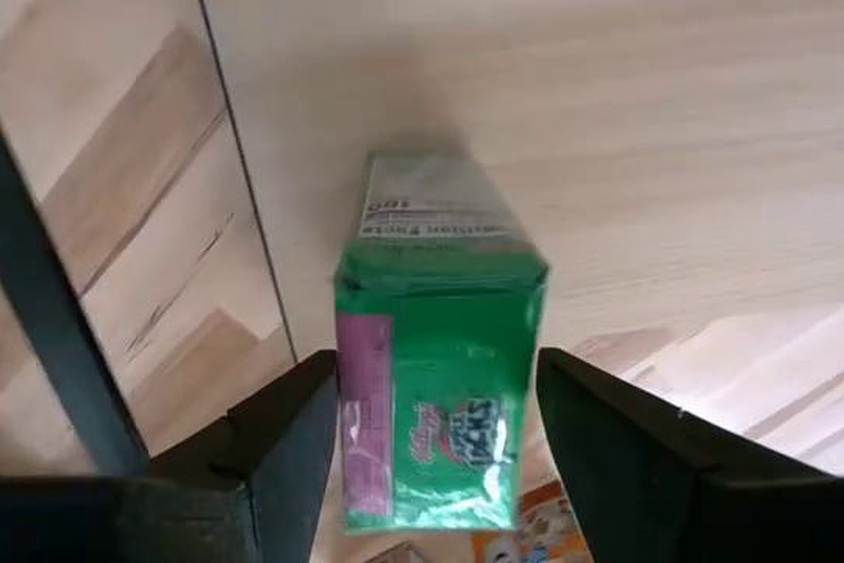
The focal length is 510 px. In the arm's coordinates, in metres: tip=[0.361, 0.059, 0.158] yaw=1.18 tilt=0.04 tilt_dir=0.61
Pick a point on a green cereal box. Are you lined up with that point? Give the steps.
Green cereal box: at (436, 390)
Where the gripper would land: (446, 368)
Gap right in the image ≈ -0.003 m
Gap up in the image ≈ 0.000 m
Image right, in the arm's axes = (cos(yaw), sin(yaw)) = (cos(1.18), sin(1.18)) = (0.381, 0.925)
Image up, in the arm's axes = (-sin(yaw), cos(yaw)) = (-0.925, 0.381)
Move = gap right × image right + gap up × image up = -0.003 × (0.381, 0.925) + 0.000 × (-0.925, 0.381) = (-0.001, -0.003) m
Target = tip + move = (0.361, 0.059) + (-0.001, -0.003) = (0.360, 0.056) m
Length of the move = √((-0.001)² + (-0.003)²) = 0.003 m
Lined up (within 0.02 m)? 0.003 < 0.02, so yes
